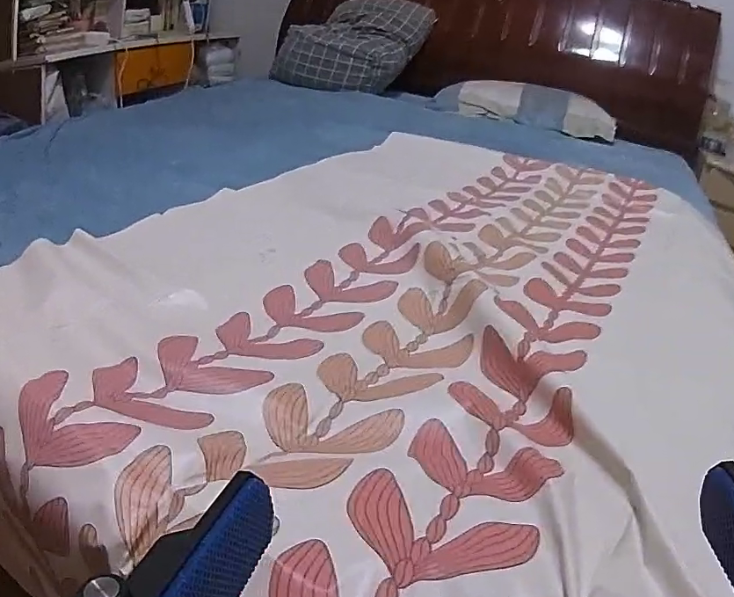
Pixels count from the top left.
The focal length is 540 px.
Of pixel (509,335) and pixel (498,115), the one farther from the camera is pixel (498,115).
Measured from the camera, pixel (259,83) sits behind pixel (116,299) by 1.44 metres.
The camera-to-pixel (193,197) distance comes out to 0.80 metres.
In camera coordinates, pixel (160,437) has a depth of 0.30 metres.
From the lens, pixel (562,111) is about 1.63 metres away.
